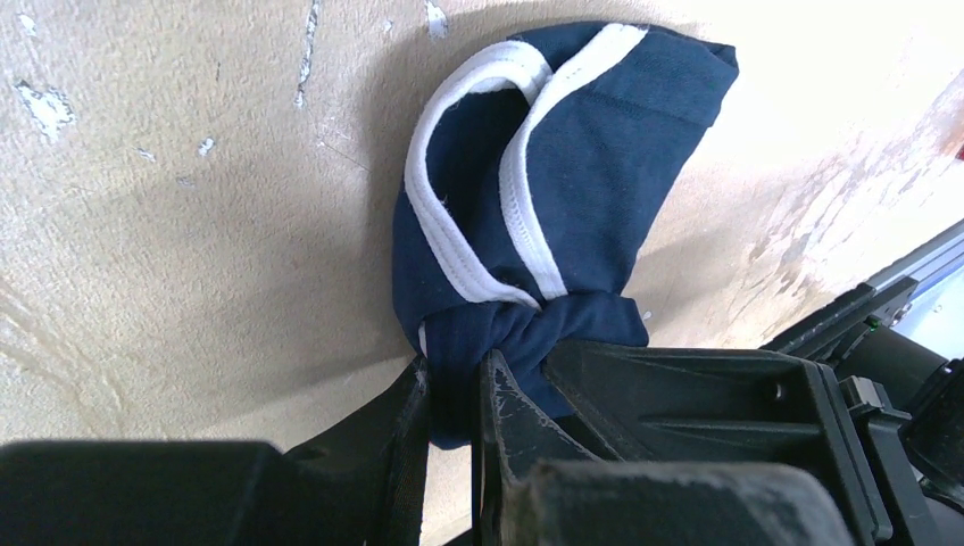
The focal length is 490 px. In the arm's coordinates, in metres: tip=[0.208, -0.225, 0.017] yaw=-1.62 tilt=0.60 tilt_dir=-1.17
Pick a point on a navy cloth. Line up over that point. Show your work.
Navy cloth: pixel (617, 137)
Going straight down, the gripper lands at: (442, 334)
Offset right in the image ≈ 0.051 m
Offset up in the image ≈ 0.061 m
Image right, in the arm's axes = (cos(yaw), sin(yaw)) = (cos(-1.62), sin(-1.62)) = (-0.049, -0.999)
Image up, in the arm's axes = (-sin(yaw), cos(yaw)) = (0.999, -0.049)
Move = offset right × image right + offset up × image up = 0.051 × (-0.049, -0.999) + 0.061 × (0.999, -0.049) = (0.058, -0.054) m
New position = tip + move = (0.208, -0.225) + (0.058, -0.054) = (0.266, -0.279) m
Distance to move = √(0.058² + (-0.054)²) = 0.079 m
Lined up already (within 0.02 m)? 0.079 ≥ 0.02, so no
